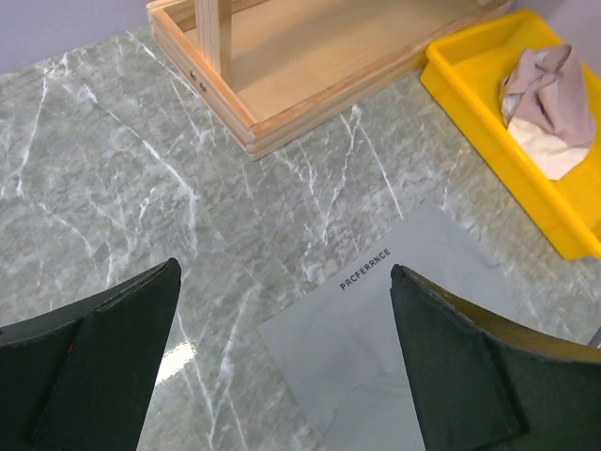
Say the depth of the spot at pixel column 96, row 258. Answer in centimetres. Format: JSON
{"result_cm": 38.5}
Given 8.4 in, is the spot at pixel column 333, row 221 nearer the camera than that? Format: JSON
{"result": false}
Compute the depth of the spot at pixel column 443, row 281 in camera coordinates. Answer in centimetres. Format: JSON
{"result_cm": 45.4}
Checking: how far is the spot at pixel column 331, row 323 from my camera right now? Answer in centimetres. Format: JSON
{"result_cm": 40.8}
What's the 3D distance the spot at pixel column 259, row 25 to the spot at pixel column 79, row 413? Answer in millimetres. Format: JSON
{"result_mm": 576}
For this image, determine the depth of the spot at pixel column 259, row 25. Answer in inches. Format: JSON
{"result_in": 21.5}
